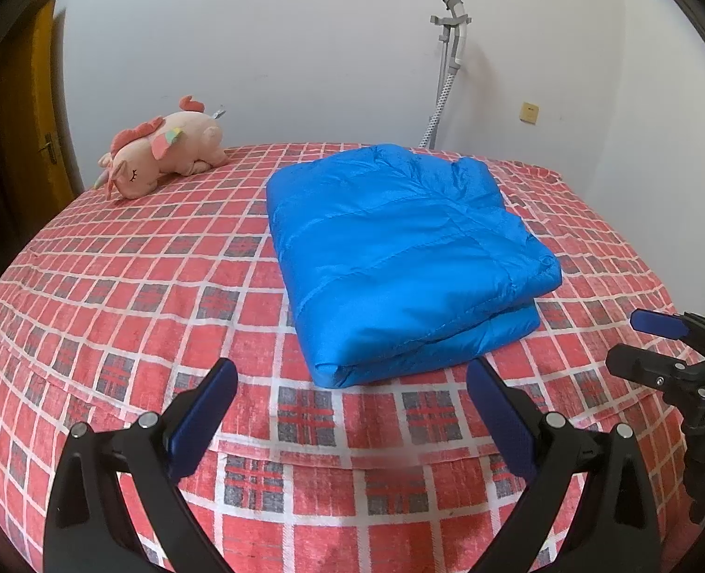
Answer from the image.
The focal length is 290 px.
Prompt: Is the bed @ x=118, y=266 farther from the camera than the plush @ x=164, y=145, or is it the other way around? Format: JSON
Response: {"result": "plush"}

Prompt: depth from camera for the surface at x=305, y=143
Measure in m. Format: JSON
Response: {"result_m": 0.702}

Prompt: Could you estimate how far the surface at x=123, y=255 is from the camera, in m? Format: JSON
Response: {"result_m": 0.317}

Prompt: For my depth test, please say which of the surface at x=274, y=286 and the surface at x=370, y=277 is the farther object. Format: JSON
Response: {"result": "surface at x=274, y=286"}

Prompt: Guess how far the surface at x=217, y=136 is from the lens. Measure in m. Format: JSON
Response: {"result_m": 0.542}

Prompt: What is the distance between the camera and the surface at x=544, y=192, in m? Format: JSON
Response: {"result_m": 0.582}

